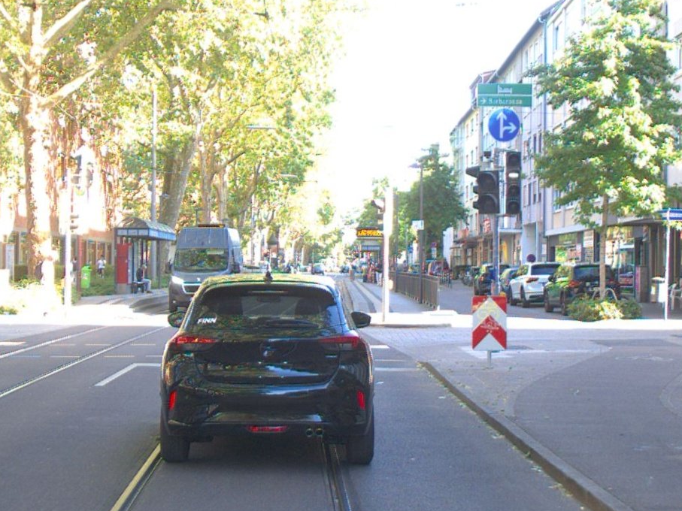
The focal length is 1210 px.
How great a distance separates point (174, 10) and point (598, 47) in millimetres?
13216

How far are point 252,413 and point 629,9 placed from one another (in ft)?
96.3

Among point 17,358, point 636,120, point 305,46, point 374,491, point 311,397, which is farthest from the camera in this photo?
point 305,46

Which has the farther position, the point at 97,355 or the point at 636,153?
the point at 636,153

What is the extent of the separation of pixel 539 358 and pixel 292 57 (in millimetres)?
46386

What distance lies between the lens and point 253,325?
358 inches

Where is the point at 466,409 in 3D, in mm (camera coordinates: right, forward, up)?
(1383, 13406, -1613)

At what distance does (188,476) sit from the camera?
8.84 meters

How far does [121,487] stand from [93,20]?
3683cm

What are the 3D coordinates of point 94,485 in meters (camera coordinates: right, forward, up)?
(-1.75, 8.54, -1.55)

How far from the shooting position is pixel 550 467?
947 cm

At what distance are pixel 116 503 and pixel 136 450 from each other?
232 cm

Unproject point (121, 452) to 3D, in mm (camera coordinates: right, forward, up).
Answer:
(-1806, 9936, -1542)

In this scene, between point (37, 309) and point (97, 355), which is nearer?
point (97, 355)

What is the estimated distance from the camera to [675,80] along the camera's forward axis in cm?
4281

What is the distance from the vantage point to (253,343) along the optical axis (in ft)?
29.5

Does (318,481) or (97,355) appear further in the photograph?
(97,355)

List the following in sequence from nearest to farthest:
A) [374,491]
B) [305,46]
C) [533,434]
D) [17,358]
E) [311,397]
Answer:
[374,491] → [311,397] → [533,434] → [17,358] → [305,46]

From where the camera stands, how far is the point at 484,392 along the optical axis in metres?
14.3

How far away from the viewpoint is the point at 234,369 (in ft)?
29.4

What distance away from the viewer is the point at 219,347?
9.04m

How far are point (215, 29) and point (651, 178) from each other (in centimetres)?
1326

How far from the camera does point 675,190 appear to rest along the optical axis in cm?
3555
